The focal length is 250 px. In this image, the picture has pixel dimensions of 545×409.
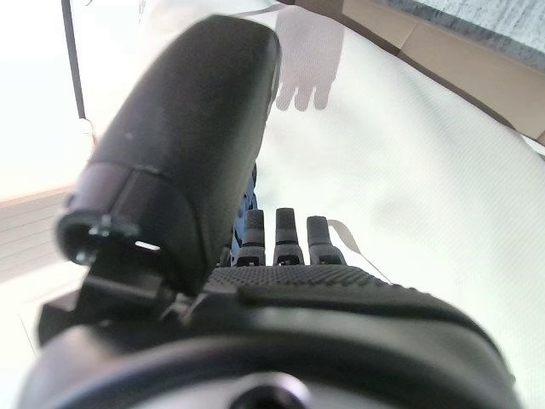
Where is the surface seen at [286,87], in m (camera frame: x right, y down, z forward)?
(0.051, -0.164, 0.369)

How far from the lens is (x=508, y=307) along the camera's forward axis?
9.22 inches

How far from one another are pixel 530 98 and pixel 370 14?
0.841ft

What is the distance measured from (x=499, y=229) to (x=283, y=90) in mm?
295

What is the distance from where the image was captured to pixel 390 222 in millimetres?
291

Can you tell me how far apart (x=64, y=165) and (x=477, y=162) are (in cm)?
330.3

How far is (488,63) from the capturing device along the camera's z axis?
35.8 centimetres

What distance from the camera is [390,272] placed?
288mm

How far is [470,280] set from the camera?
251mm

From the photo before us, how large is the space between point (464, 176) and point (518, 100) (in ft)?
0.598

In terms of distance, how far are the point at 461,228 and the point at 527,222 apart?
5.8cm

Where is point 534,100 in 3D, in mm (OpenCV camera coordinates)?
(373, -133, 333)

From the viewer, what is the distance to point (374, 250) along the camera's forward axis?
299 millimetres

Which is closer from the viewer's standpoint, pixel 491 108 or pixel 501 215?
pixel 501 215

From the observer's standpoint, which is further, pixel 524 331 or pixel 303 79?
pixel 303 79

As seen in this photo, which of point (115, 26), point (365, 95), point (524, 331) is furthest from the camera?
point (115, 26)

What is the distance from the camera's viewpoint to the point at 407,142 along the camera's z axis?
0.300 m

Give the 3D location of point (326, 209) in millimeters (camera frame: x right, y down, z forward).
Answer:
(97, 9, 332)

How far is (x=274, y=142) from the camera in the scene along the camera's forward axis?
1.223 feet

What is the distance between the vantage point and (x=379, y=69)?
0.329 m

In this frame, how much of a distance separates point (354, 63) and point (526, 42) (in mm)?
498

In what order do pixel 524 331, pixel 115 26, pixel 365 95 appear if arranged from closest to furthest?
pixel 524 331
pixel 365 95
pixel 115 26

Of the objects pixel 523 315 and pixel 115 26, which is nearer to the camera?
pixel 523 315
